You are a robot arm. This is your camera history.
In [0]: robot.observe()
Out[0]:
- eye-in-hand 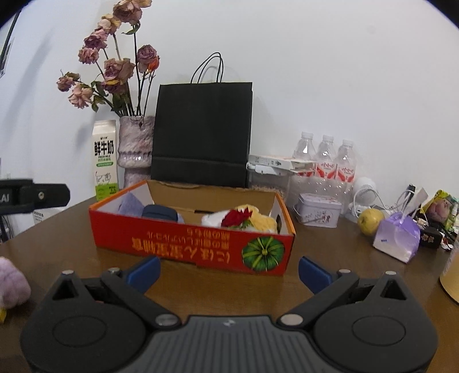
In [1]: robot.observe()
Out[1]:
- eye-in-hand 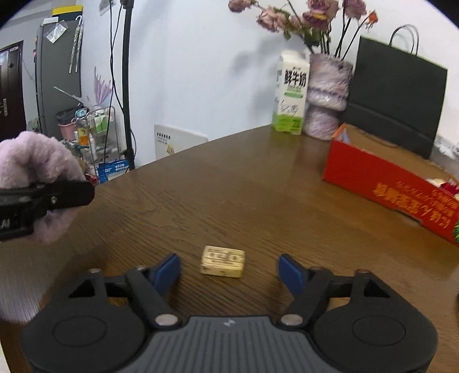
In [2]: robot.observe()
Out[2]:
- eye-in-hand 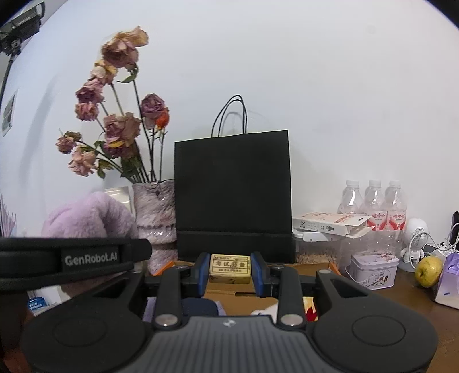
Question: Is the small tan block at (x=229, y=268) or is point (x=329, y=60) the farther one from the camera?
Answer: point (x=329, y=60)

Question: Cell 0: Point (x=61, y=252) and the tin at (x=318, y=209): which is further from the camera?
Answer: the tin at (x=318, y=209)

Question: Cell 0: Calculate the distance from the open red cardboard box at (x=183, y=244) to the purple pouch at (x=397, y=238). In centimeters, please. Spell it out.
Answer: forty-two centimetres

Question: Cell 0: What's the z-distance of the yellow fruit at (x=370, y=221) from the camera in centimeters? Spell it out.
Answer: forty-two centimetres

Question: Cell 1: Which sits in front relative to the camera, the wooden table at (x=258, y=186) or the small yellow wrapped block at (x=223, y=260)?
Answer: the small yellow wrapped block

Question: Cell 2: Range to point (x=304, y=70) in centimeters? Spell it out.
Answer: forty-four centimetres

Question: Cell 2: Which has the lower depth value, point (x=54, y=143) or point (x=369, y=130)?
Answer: point (x=369, y=130)

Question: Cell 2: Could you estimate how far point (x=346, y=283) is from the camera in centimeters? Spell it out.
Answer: eight centimetres

